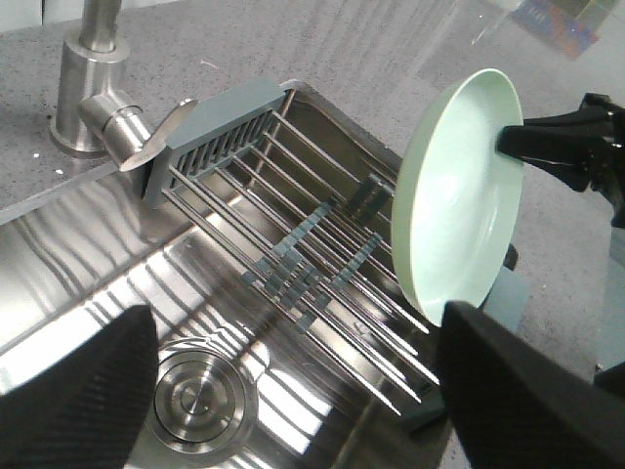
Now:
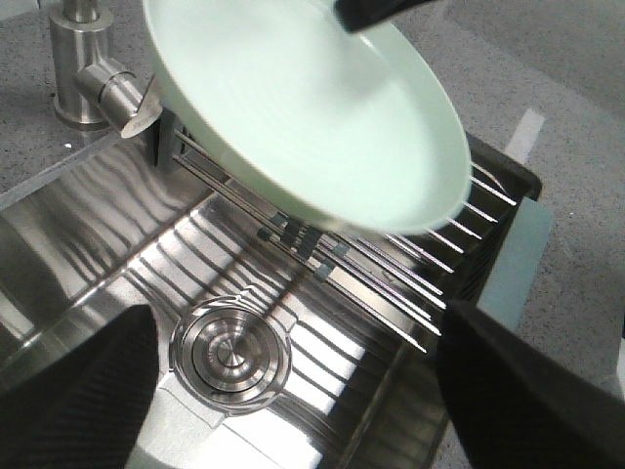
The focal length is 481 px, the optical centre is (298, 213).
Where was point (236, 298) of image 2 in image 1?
[205, 341]
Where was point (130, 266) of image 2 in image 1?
[95, 299]
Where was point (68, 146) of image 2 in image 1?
[60, 172]
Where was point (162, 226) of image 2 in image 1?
[134, 259]
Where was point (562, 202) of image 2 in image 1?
[536, 274]
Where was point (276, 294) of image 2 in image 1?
[246, 340]
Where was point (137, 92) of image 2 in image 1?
[143, 127]
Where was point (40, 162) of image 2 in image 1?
[29, 187]
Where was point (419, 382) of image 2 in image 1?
[388, 445]
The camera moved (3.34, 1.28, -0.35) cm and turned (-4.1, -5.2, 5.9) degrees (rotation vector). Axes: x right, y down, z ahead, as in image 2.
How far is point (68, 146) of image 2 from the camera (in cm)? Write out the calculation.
Same point in image 1: (60, 172)
Lens distortion: small
With the camera's turn undone = (60, 172) rotated by (4.1, 5.2, -5.9) degrees = (106, 161)
Shift in x = 106 - 68 = 38 px
Pixels from centre = 106 - 298 = -192 px
Depth = (focal length * move right - pixels from centre * move ahead) / shift = (481 * 3.34 - (-192) * (-0.35)) / 38 = (1606.54 - 67.2) / 38 = 1539.34 / 38 = 40.5 cm
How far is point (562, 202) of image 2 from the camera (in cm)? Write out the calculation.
Same point in image 1: (536, 274)
Lens distortion: small
With the camera's turn undone = (536, 274) rotated by (4.1, 5.2, -5.9) degrees = (595, 213)
Shift in x = 595 - 562 = 33 px
Pixels from centre = 595 - 298 = 297 px
Depth = (focal length * move right - pixels from centre * move ahead) / shift = (481 * 3.34 - 297 * (-0.35)) / 33 = (1606.54 - (-103.95)) / 33 = 1710.49 / 33 = 51.8 cm
